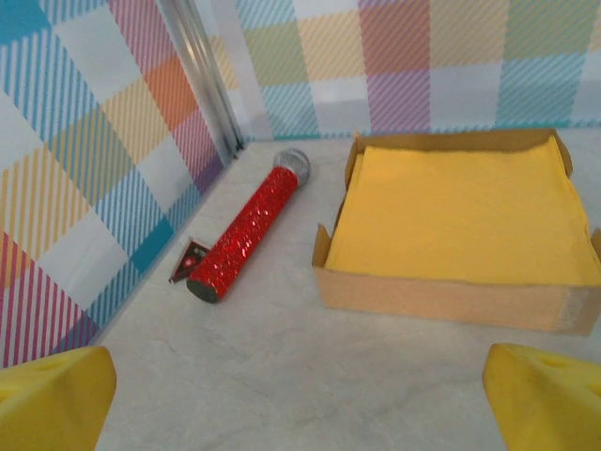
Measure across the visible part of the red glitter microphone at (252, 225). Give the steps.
Actual size ≈ 3.6 cm
Edge pixels: (237, 215), (264, 234)
Apparent size = √((264 − 237)² + (234 − 215)²) = 33 px
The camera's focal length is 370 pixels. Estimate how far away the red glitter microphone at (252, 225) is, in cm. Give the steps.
Depth = focal length × actual size / apparent size = 370 × 3.6 / 33 = 40.4 cm
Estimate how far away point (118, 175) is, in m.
0.47
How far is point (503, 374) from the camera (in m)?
0.09
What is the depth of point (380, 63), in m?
0.52
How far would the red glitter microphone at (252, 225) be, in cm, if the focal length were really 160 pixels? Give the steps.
Depth = focal length × actual size / apparent size = 160 × 3.6 / 33 = 17.5 cm
